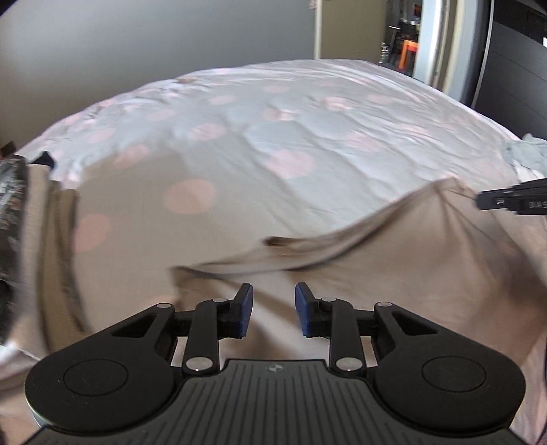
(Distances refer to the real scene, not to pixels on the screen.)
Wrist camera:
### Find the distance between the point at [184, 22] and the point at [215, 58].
That's roughly 33.7 cm.

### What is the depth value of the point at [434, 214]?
It's 28.1 cm away.

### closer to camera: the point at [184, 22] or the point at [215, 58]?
Going with the point at [184, 22].

